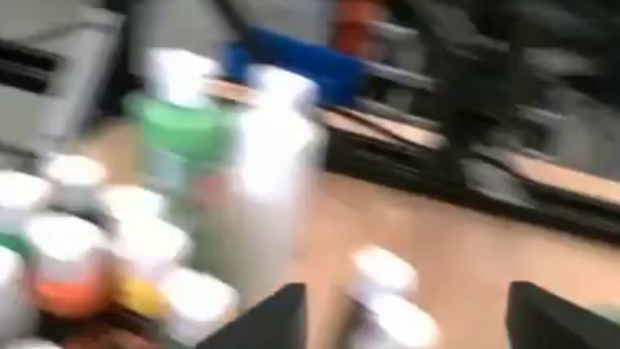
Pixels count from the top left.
Compared with the spot at (315, 273), is the spot at (95, 90) closer to the camera? Return a boolean.
false
How much distance separates the camera from the spot at (506, 66) in centimeters? Number only.
47.6
Depth of the spot at (194, 72) from the viewer in centimeters? Number only.
29.8
Estimate the camera's range to the spot at (199, 79). In centimeters, please. Number only.
30.0
